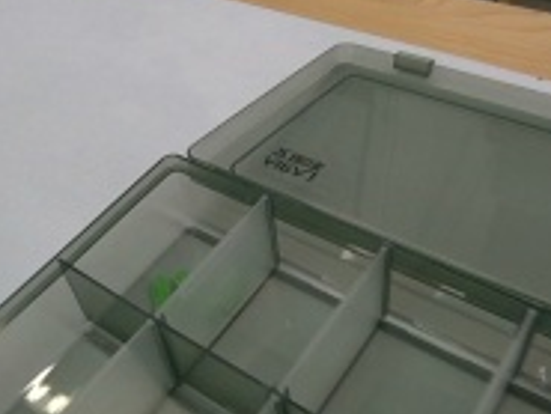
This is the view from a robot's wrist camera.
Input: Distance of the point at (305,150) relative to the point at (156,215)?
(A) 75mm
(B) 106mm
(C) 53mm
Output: A
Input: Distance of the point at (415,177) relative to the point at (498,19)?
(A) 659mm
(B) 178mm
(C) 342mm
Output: B
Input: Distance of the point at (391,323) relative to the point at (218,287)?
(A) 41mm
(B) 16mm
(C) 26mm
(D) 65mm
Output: D
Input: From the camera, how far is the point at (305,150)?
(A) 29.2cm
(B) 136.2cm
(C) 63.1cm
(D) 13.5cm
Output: A
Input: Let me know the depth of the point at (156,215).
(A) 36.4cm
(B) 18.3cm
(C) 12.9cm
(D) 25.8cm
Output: D
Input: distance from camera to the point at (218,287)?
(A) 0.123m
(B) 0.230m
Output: B
